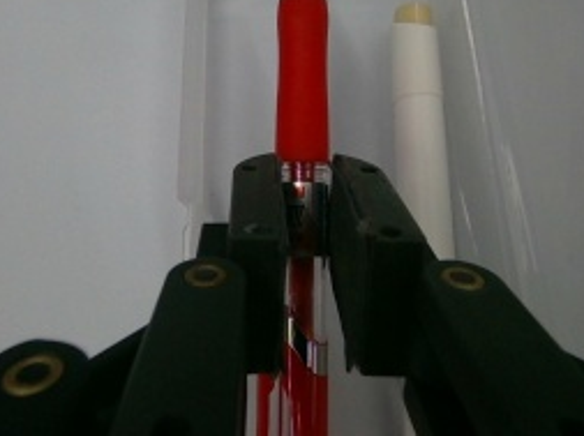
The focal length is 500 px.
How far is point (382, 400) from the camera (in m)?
0.109
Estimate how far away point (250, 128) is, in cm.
13.9
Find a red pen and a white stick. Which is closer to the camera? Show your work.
Red pen: at (301, 74), depth ≈ 9.5 cm
White stick: at (421, 118), depth ≈ 12.3 cm
Depths: 9.5 < 12.3
Closer: red pen
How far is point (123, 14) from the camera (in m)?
0.154
